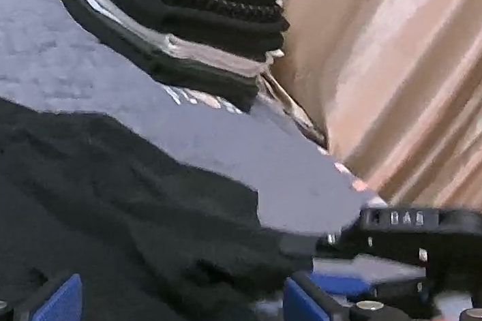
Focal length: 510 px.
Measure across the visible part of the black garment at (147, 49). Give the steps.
Real size ≈ 37.1 cm
Edges: (64, 5), (251, 104)
Size in pixels = √((251 − 64)² + (104 − 5)²) = 212 px
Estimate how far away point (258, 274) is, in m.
0.379
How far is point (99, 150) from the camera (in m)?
0.436
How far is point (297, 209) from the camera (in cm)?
61.6
